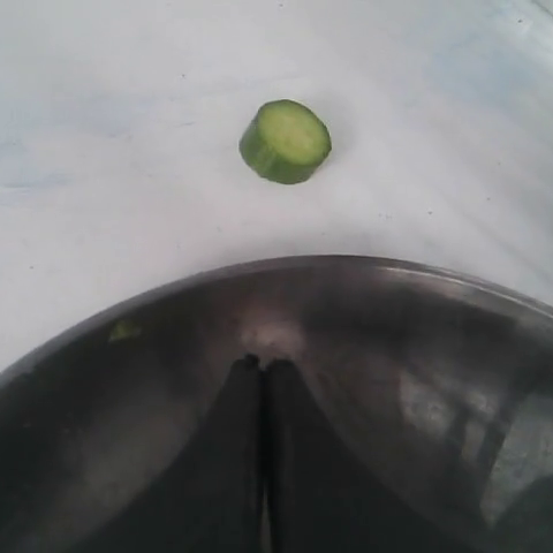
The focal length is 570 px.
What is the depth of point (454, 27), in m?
0.259
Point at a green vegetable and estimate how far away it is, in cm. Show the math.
Pixel: (285, 144)
Edge pixels: (253, 121), (319, 165)
Size in pixels = √((319 − 253)² + (165 − 121)²) = 79 px
Physical size ≈ 2.5 cm
Distance = focal length × physical size ÷ size in pixels = 570 × 2.5 ÷ 79 = 18.0 cm
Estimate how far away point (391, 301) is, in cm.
16.6
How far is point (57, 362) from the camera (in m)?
0.136
